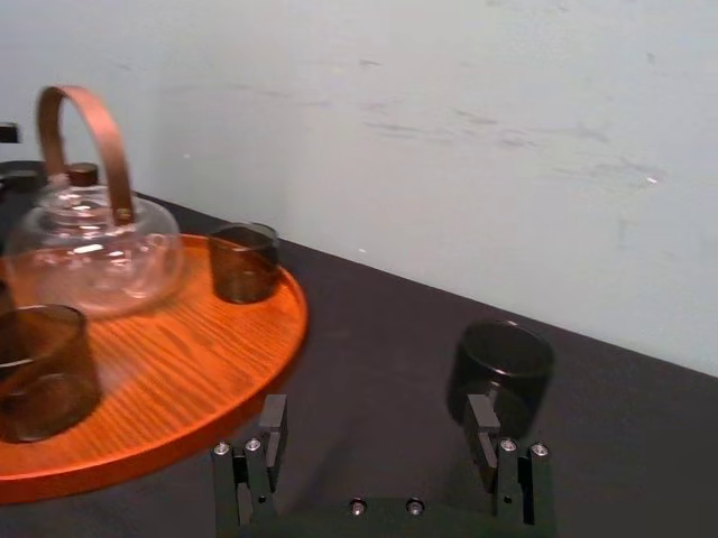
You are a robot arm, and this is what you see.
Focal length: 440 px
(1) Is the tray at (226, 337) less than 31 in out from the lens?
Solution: Yes
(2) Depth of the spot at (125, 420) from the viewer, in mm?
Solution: 293 mm
